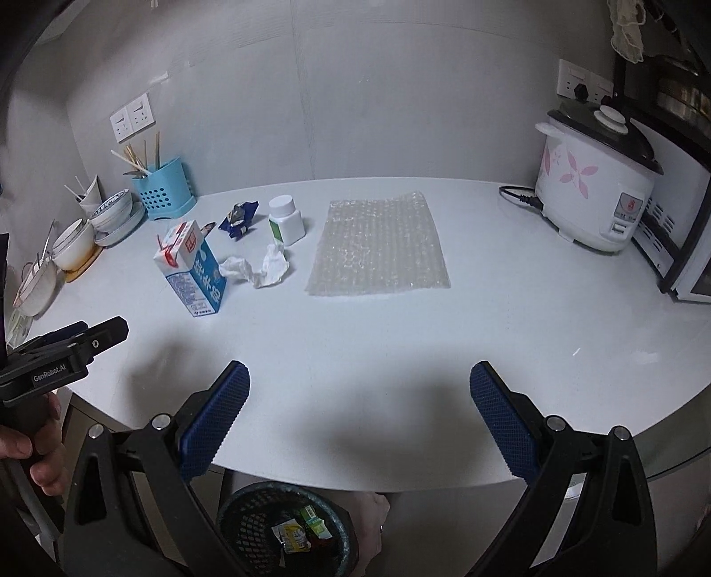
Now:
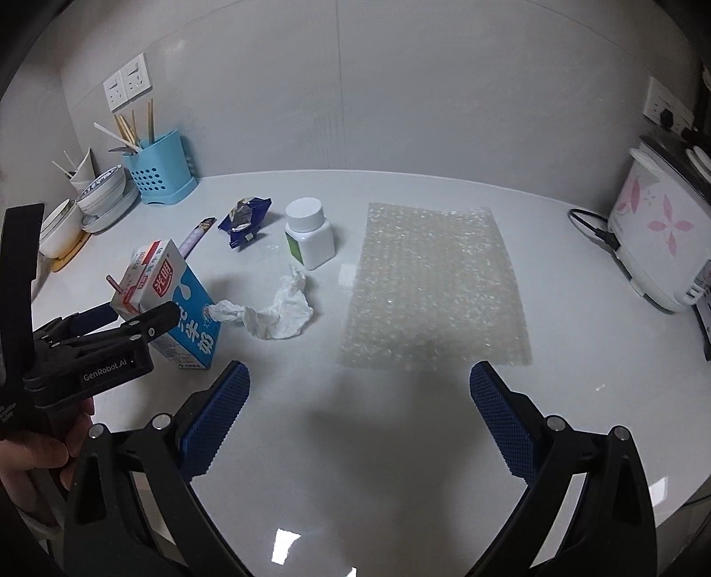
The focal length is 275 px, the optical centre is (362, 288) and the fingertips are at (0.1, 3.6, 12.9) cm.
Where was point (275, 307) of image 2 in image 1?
[263, 267]
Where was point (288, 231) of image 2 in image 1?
[270, 218]
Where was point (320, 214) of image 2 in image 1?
[292, 204]
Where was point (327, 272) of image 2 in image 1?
[299, 246]
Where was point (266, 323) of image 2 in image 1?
[258, 277]
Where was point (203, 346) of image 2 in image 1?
[213, 296]
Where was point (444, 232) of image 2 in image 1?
[385, 212]
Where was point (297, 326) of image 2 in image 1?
[279, 275]
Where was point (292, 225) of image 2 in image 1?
[273, 213]
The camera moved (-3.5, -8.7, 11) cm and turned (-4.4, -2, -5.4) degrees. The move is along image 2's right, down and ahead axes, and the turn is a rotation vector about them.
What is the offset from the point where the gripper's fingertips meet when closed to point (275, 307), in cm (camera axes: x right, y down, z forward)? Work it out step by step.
Same point in image 1: (263, 267)
Lens distortion: small
Corrected for the turn = (263, 267) rotated by (4.4, 2, 5.4) degrees = (276, 237)
Shift in y = 237 - 307 = -70 px
Pixels from centre = 237 - 288 = -51 px
Depth = (focal length × move down - pixels from centre × move ahead) / shift = (275 × (-8.7) - (-51) × 11) / (-70) = (-2392.5 - (-561)) / (-70) = -1831.5 / (-70) = 26.2 cm
Right of the camera ≈ -8.6 cm
Down from the camera ≈ 1.8 cm
Offset = (right, down, depth) - fingertips = (-8.6, 1.8, 26.2) - (0.1, 3.6, 12.9) = (-8.7, -1.8, 13.3) cm
Between the fingers? no
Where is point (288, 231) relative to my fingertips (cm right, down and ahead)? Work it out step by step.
Same point in image 1: (270, 218)
Lens distortion: too large to triangulate
Estimated depth ≈ 27.1 cm
Right of the camera ≈ -7.6 cm
Down from the camera ≈ -6.0 cm
Offset = (right, down, depth) - fingertips = (-7.6, -6.0, 27.1) - (0.1, 3.6, 12.9) = (-7.7, -9.6, 14.2) cm
Between the fingers? no
